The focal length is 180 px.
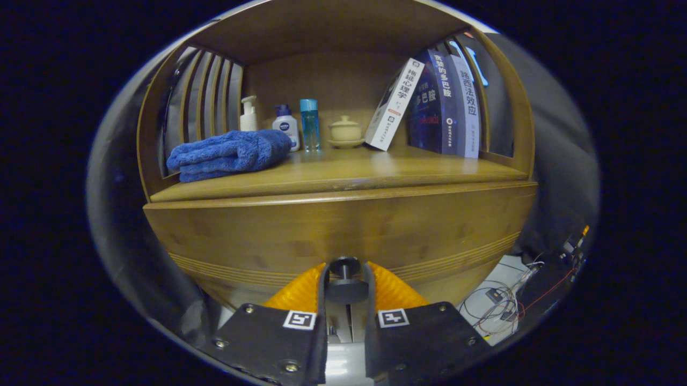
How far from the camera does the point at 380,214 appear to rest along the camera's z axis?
0.136m

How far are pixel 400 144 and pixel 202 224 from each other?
46.6 cm

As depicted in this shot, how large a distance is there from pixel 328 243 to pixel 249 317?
94mm

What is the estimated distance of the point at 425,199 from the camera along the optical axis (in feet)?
0.443

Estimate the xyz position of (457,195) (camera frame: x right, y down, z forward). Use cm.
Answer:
(10.0, -0.5, 13.7)

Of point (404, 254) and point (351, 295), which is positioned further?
point (404, 254)

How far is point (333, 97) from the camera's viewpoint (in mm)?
402

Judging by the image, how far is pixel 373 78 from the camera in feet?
1.242

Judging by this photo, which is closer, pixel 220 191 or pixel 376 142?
pixel 220 191

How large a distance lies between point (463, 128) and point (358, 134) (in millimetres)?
217

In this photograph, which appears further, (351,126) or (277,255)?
(351,126)

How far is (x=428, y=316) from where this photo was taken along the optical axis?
58 mm

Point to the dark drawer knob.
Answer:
(345, 275)

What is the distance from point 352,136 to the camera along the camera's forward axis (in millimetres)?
350

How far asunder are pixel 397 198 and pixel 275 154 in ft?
0.554

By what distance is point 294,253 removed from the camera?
141mm

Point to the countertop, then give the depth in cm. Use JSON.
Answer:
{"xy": [344, 175], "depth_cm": 15.0}

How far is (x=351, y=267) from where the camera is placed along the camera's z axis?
14.2cm

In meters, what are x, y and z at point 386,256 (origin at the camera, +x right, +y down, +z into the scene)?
(0.037, 0.060, 0.152)
